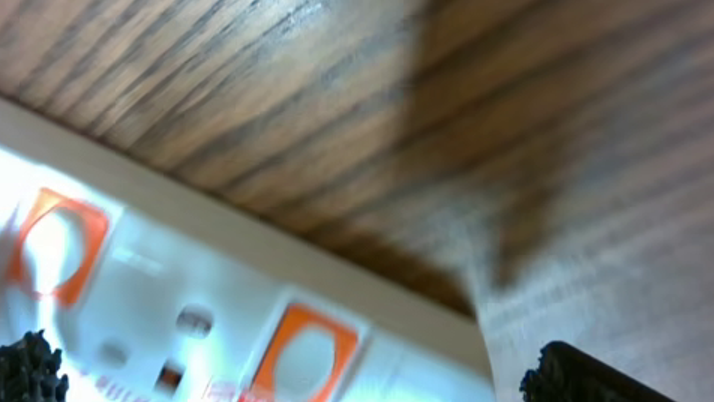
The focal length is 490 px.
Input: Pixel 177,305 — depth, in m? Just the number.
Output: 0.092
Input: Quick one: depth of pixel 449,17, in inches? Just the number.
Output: 3.5
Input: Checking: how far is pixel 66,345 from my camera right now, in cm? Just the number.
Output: 9.7
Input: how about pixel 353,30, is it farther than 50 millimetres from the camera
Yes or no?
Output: Yes.
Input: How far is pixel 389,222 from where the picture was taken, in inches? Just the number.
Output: 4.2
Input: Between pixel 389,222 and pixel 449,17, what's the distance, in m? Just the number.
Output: 0.043
